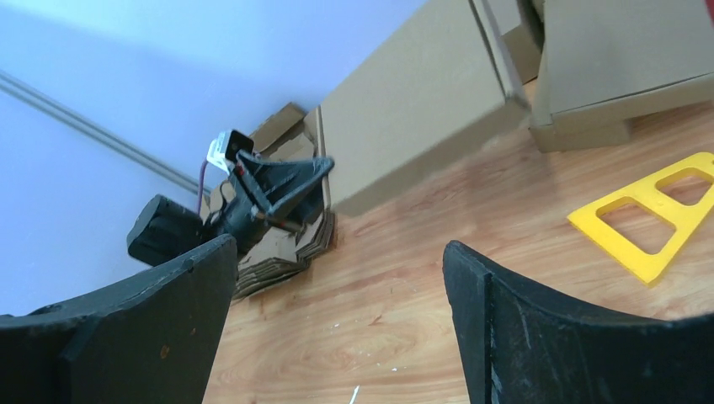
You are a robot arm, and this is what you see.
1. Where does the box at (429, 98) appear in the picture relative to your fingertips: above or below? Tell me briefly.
The box at (429, 98) appears above the fingertips in the picture.
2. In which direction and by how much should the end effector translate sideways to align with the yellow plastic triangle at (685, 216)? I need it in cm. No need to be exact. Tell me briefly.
30 centimeters right.
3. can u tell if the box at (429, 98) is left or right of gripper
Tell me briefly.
Right, judging by the image.
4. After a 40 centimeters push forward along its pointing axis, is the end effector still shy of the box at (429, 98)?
Nope
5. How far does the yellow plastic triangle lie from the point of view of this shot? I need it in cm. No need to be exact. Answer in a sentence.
Its depth is about 32 centimeters.
